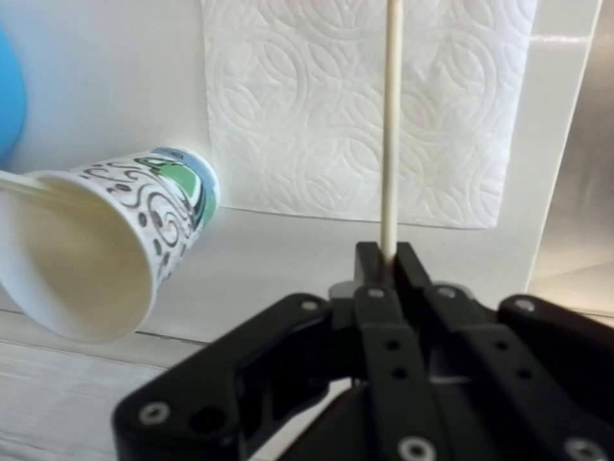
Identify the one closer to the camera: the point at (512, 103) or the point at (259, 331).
Out of the point at (512, 103) and the point at (259, 331), closest to the camera is the point at (259, 331).

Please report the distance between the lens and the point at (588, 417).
The range from the camera to the point at (588, 417) is 3.0 in.

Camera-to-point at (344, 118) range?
The point at (344, 118) is at a depth of 10.9 in.

